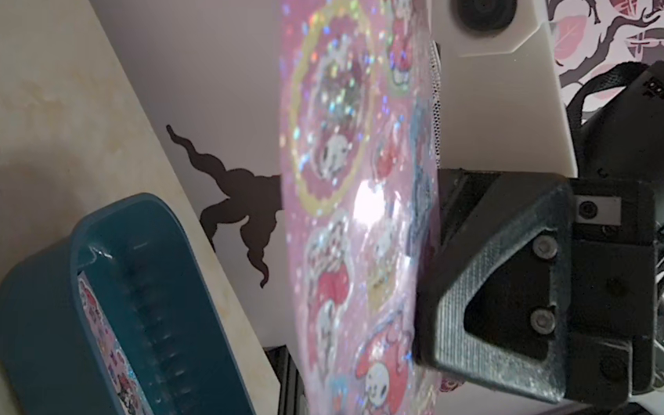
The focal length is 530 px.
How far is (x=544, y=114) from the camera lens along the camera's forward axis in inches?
7.15

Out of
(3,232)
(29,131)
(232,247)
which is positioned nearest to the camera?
(3,232)

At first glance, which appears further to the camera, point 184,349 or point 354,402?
point 184,349

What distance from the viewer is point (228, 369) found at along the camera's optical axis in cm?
45.9

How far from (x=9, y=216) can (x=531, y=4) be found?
33.7cm

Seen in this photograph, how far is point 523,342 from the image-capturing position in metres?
0.163

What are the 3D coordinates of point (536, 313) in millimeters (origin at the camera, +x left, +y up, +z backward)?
(-61, -29, -161)

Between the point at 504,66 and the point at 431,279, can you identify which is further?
the point at 504,66

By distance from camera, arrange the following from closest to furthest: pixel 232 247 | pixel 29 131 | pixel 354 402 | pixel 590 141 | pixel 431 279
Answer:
pixel 354 402
pixel 431 279
pixel 590 141
pixel 29 131
pixel 232 247

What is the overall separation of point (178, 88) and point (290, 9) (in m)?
0.647

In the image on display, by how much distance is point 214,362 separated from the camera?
18.01 inches

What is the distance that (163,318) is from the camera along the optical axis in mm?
449

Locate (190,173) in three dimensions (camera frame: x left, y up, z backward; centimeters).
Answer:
(19.3, 4.6, -71.4)

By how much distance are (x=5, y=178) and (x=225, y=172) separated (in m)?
0.373

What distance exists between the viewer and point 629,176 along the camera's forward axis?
231 mm

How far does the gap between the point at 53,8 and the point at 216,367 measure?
13.51 inches

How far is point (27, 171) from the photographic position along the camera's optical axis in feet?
1.231

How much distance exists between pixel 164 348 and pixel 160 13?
38.4 centimetres

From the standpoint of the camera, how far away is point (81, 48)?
1.649 feet

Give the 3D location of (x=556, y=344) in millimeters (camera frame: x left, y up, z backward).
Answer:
(-68, -38, -164)

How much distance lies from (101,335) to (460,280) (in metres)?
0.337

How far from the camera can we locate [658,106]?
0.741ft

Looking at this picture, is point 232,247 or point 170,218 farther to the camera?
point 232,247
